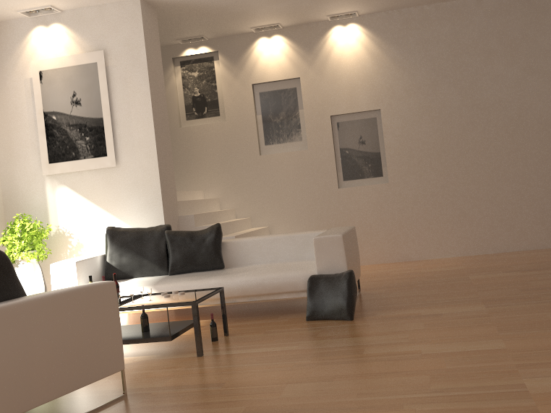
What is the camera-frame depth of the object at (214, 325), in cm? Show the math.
Opposite edges: (211, 312), (215, 341)
True size parallel to the image plane ≈ 24.6 cm
Size in pixels = sqrt((215 - 211)^2 + (341 - 312)^2) = 29 px
Focal length ≈ 640 px
Distance = focal length * true size / size in pixels = 640 * 24.6 / 29 = 542.9 cm
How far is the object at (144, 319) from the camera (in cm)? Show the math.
Opposite edges: (143, 309), (146, 333)
True size parallel to the image plane ≈ 19.8 cm
Size in pixels = sqrt((146 - 143)^2 + (333 - 309)^2) = 24 px
Distance = focal length * true size / size in pixels = 640 * 19.8 / 24 = 528.0 cm
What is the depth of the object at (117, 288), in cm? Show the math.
Opposite edges: (112, 273), (119, 302)
True size parallel to the image plane ≈ 25.7 cm
Size in pixels = sqrt((119 - 112)^2 + (302 - 273)^2) = 30 px
Distance = focal length * true size / size in pixels = 640 * 25.7 / 30 = 548.3 cm
